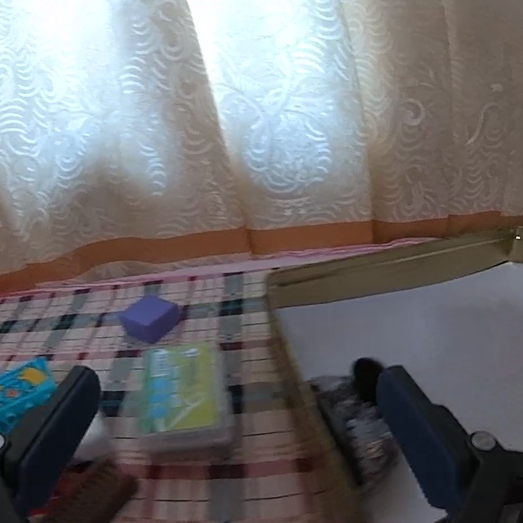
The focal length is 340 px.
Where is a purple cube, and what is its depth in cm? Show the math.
Pixel: (151, 317)
Edge pixels: (129, 334), (172, 302)
Apparent size = √((172 - 129)² + (334 - 302)²) = 54 px
Physical size ≈ 4.6 cm
Distance from the camera = focal length × physical size / apparent size = 340 × 4.6 / 54 = 29.0 cm
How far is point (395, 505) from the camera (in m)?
0.125
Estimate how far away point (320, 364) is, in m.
0.218
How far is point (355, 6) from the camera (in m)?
0.256
